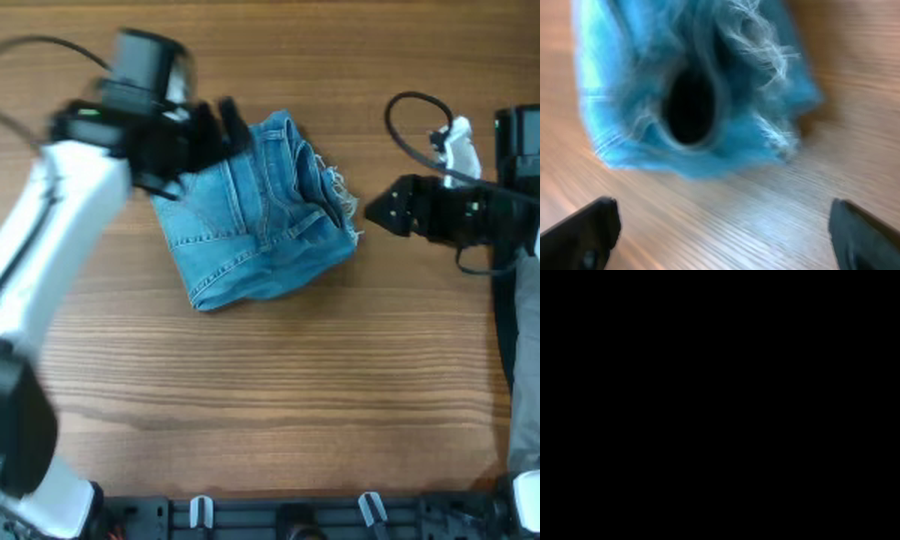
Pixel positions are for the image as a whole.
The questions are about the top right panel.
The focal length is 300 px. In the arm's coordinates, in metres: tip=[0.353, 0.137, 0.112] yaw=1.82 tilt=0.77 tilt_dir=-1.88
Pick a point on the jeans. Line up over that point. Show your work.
Jeans: at (682, 60)
Where the gripper would land: (847, 152)
Gap right in the image ≈ -0.082 m
Gap up in the image ≈ 0.057 m
Image right, in the arm's axes = (cos(yaw), sin(yaw)) = (cos(1.82), sin(1.82)) = (-0.247, 0.969)
Image up, in the arm's axes = (-sin(yaw), cos(yaw)) = (-0.969, -0.247)
Move = gap right * image right + gap up * image up = -0.082 * (-0.247, 0.969) + 0.057 * (-0.969, -0.247) = (-0.035, -0.094) m
New position = tip + move = (0.353, 0.137) + (-0.035, -0.094) = (0.318, 0.043) m
Distance to move = sqrt((-0.035)^2 + (-0.094)^2) = 0.100 m
Lined up before moving (within 0.02 m)? 0.100 >= 0.02, so no
